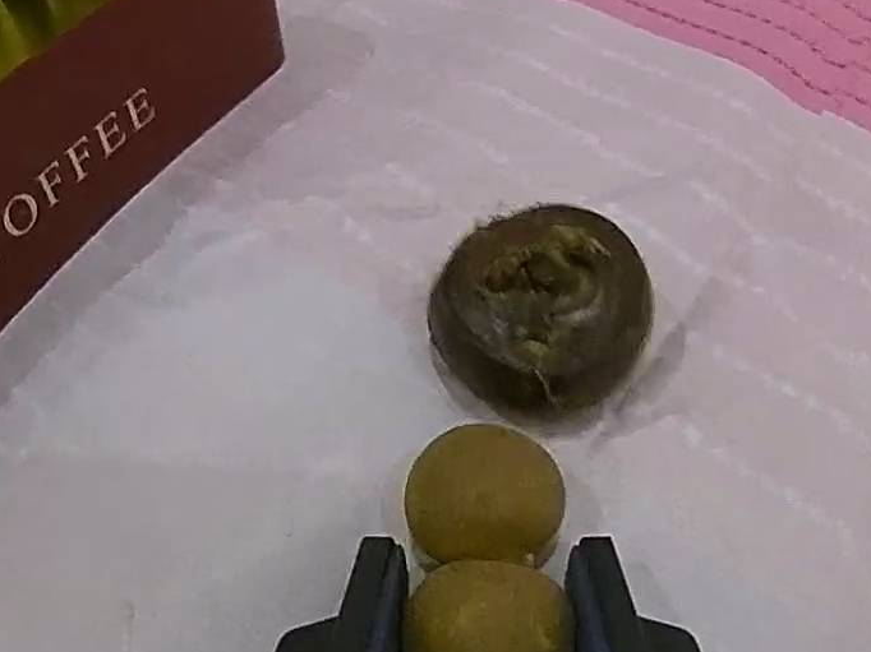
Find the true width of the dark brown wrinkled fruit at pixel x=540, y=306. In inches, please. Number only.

1.6

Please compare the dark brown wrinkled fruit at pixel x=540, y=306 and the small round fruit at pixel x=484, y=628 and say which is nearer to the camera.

small round fruit

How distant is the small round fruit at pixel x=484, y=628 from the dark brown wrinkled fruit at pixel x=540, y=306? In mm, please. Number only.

57

